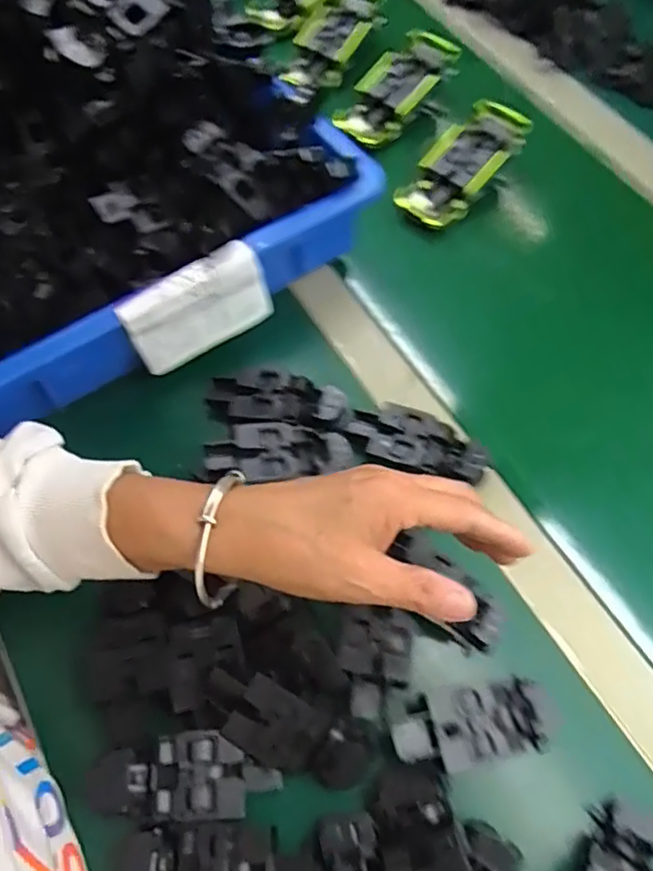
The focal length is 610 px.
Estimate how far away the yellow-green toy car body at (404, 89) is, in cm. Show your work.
Edge pixels: (444, 37), (355, 141)
Real size ≈ 13.3 cm
Apparent size = √((444 - 355)² + (141 - 37)²) = 137 px
Distance from the camera = focal length · real size / apparent size = 610 · 13.3 / 137 = 59.2 cm
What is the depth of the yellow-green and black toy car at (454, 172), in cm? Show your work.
Edge pixels: (509, 107), (414, 222)
Real size ≈ 13.5 cm
Apparent size = √((509 - 414)² + (222 - 107)²) = 149 px
Distance from the camera = focal length · real size / apparent size = 610 · 13.5 / 149 = 55.3 cm
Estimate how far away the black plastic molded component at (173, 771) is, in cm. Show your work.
Edge pixels: (87, 779), (282, 774)
Real size ≈ 10.8 cm
Apparent size = √((282 - 87)² + (779 - 774)²) = 195 px
Distance from the camera = focal length · real size / apparent size = 610 · 10.8 / 195 = 33.8 cm
